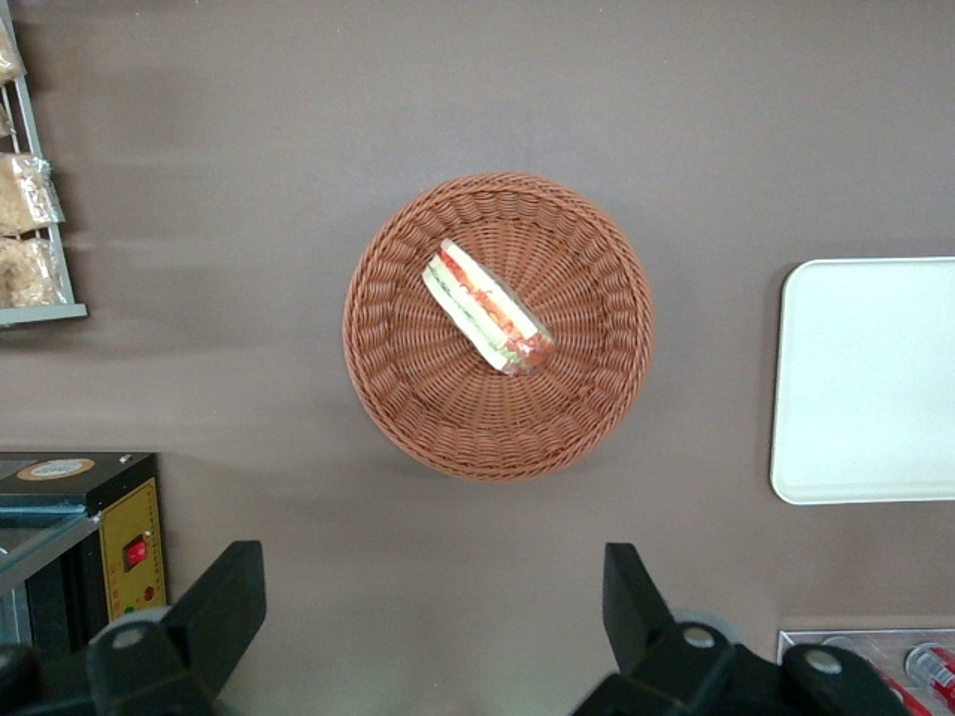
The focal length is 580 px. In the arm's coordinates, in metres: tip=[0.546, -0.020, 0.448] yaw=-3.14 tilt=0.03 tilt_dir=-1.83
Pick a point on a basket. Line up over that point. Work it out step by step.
Basket: pixel (479, 424)
Spot straight below the gripper: (464, 359)
Offset right in the picture: about 0.015 m
Offset up in the picture: about -0.069 m
Picture right, in the arm's axes = (cos(yaw), sin(yaw)) = (cos(-3.14), sin(-3.14)) = (-1.000, -0.002)
Picture up, in the arm's axes = (-sin(yaw), cos(yaw)) = (0.002, -1.000)
Move = offset right * picture right + offset up * picture up = 0.015 * (-1.000, -0.002) + (-0.069) * (0.002, -1.000) = (-0.015, 0.069) m
New position = tip + move = (0.546, -0.020) + (-0.015, 0.069) = (0.531, 0.049) m
Length of the move = sqrt((-0.015)^2 + 0.069^2) = 0.071 m
Lined up before moving (within 0.02 m)? 0.071 >= 0.02, so no
